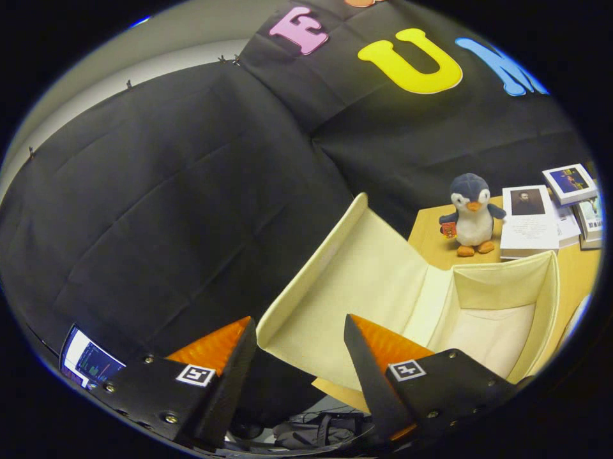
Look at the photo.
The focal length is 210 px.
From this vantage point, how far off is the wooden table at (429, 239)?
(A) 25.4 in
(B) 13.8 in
(A)
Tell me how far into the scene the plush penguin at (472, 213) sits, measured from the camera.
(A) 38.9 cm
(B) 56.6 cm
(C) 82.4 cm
(A)
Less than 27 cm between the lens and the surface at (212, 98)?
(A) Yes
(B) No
(B)
